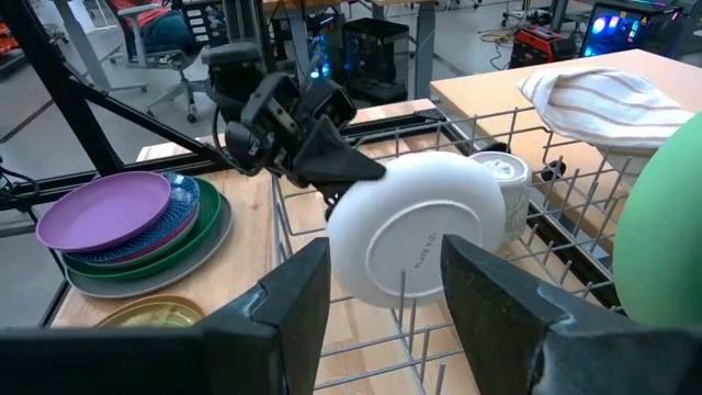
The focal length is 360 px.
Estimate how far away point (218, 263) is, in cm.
55.5
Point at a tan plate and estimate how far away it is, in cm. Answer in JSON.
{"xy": [161, 311], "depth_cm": 46.7}
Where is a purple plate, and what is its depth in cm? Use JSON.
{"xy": [111, 209], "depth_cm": 60.1}
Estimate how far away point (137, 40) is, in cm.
279.4
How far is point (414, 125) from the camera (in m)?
0.853
